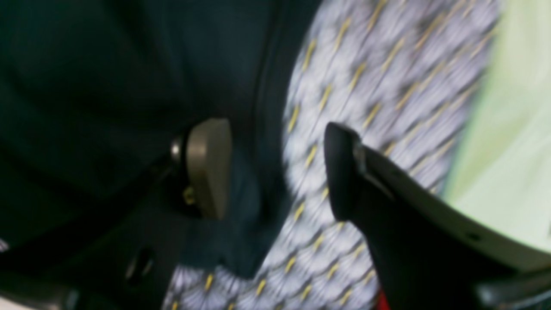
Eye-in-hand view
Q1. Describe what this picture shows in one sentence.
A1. A blurry close-up shows a black gripper with two fingers over a dark piece of fabric lying on a white, grey and yellow patterned surface, with a pale green area at the right.

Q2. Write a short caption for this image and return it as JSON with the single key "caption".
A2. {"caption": "Gripper fingers above dark cloth on a patterned surface"}

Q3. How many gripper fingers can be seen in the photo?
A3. There are two gripper fingers in view.

Q4. Tell me if the spot at x=153, y=155 is nearer to the camera than 6 centimeters.
A4. no

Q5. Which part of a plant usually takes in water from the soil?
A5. The roots

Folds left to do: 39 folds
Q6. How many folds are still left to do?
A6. There are 39 folds left to do.

Q7. Depth-wise, how much farther is the spot at x=283, y=185 than the spot at x=108, y=157 (centimeters)?
A7. 3.4 centimeters

Q8. depth of the point located at x=107, y=86
In centimeters, please.
A8. 13.2 centimeters

